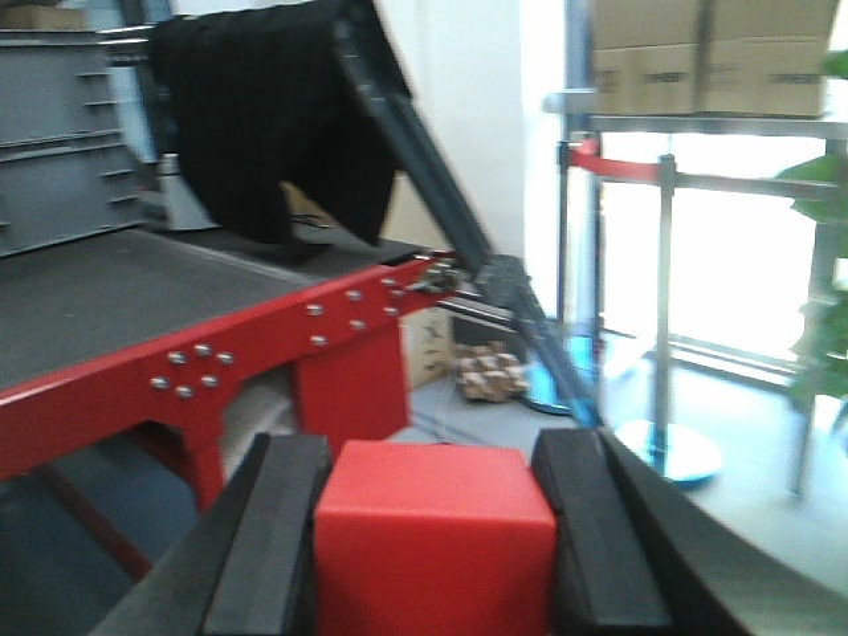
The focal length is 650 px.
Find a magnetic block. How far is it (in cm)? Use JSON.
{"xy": [437, 533], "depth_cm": 8.8}
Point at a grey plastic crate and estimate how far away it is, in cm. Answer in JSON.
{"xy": [54, 72], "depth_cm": 115.9}
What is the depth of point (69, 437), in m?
0.78
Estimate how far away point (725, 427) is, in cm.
228.5
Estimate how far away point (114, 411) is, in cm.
80.2
